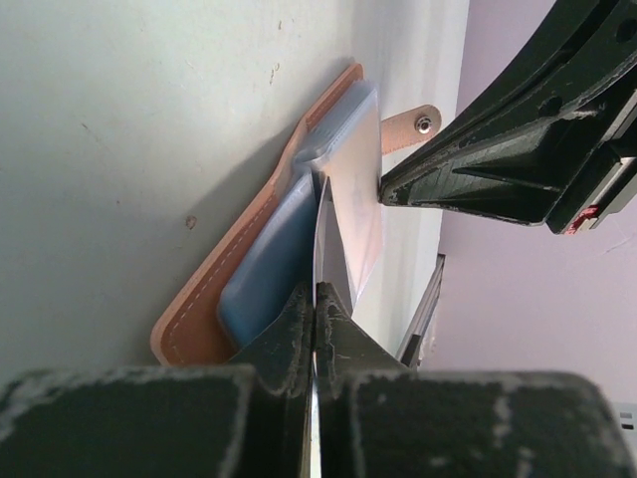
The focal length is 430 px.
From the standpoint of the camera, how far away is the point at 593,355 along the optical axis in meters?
0.664

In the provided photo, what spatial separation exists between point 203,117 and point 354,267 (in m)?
0.107

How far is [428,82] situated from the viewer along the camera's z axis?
0.368 metres

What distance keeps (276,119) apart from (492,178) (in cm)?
10.9

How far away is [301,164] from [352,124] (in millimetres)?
35

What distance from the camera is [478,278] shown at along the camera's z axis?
2.305 feet

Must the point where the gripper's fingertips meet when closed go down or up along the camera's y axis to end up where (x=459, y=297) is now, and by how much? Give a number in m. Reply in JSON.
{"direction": "down", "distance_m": 0.081}

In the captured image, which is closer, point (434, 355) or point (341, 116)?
point (341, 116)

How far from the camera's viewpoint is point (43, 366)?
0.081m

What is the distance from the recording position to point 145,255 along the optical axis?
0.101 metres

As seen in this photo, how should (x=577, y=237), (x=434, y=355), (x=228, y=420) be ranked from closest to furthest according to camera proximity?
(x=228, y=420) < (x=577, y=237) < (x=434, y=355)

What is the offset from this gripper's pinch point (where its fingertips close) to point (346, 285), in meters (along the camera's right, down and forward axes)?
(0.014, 0.002, 0.038)

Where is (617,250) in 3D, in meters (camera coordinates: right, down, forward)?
(0.426, 0.016, 0.602)

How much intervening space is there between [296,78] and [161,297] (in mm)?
91

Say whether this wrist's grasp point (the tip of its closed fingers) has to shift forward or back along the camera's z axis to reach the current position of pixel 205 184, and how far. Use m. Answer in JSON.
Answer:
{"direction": "back", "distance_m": 0.032}

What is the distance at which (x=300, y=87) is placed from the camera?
157 millimetres

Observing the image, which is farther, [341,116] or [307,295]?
[341,116]

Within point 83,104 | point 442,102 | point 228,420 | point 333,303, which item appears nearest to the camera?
point 228,420

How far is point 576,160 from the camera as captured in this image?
18.4 cm

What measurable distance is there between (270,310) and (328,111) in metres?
0.092

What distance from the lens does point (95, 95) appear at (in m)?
0.082

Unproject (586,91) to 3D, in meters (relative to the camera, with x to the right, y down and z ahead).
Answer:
(0.100, -0.055, 0.158)

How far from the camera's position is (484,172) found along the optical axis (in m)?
0.195

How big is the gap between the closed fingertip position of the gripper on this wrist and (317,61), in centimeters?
8.9

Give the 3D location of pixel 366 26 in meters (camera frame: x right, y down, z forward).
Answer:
(0.024, -0.104, 0.209)

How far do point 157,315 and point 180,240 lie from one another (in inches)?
0.78

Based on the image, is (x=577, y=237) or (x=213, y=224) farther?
(x=577, y=237)
